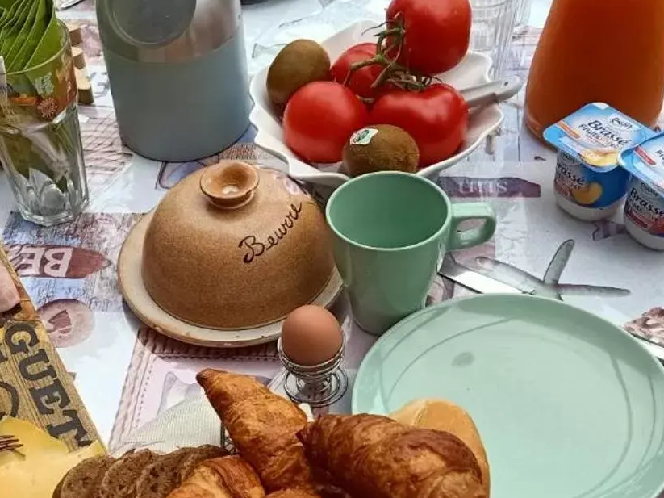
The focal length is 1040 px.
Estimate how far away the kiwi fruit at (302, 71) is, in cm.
111.3
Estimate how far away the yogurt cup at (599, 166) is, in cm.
99.0
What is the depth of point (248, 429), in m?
0.698
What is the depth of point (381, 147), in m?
0.979
